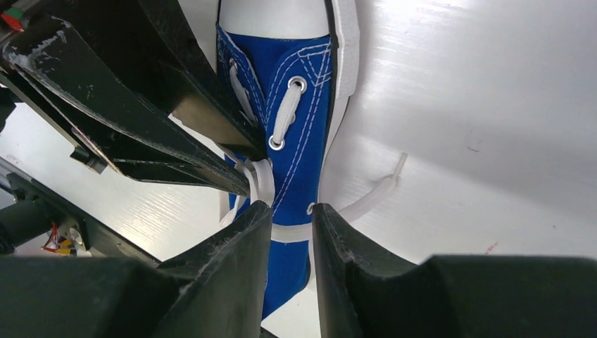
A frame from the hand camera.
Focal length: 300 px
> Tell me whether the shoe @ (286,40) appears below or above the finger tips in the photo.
Above.
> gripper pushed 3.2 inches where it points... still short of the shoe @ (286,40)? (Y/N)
N.
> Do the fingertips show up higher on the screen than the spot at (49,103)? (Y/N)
N.
